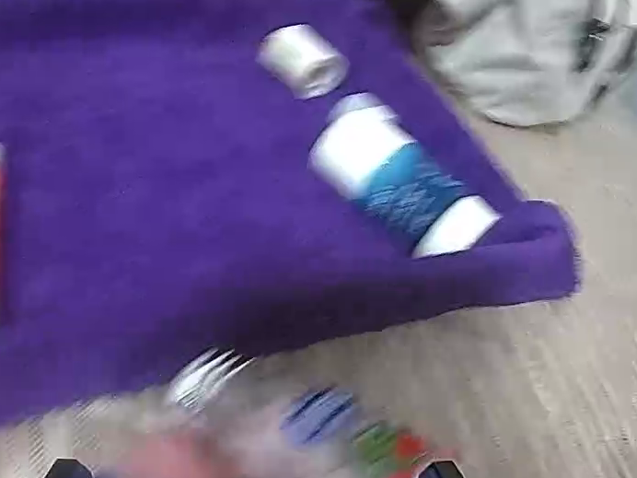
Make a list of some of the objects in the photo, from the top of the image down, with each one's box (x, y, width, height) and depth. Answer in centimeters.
1. white bottle cap: [258, 25, 90, 74], 26.8 cm
2. white bottle cap: [309, 96, 104, 103], 22.6 cm
3. white bottle cap: [412, 195, 88, 62], 21.1 cm

